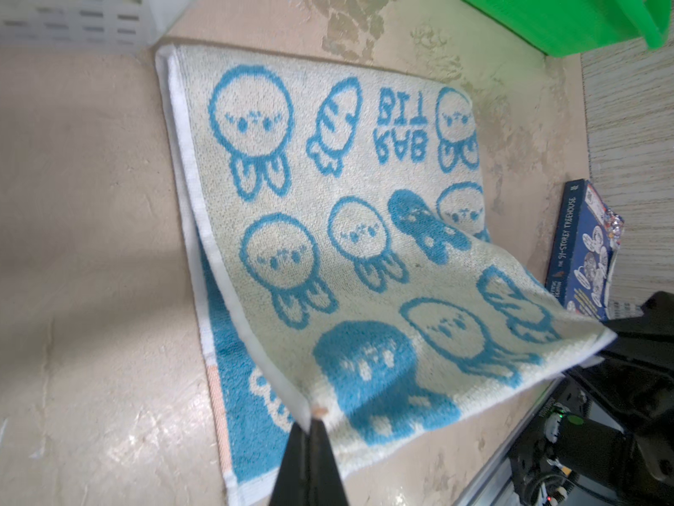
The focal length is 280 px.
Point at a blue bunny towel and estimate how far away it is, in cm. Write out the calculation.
Location: (393, 322)
Opposite edges: (353, 66), (428, 430)
Apparent size = √((428 - 353)² + (430 - 66)²) = 372 px
Real size ≈ 20.2 cm
Distance from the camera = focal length · real size / apparent size = 280 · 20.2 / 372 = 15.2 cm
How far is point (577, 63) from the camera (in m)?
0.451
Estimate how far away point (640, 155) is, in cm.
46.6
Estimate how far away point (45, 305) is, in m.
0.123
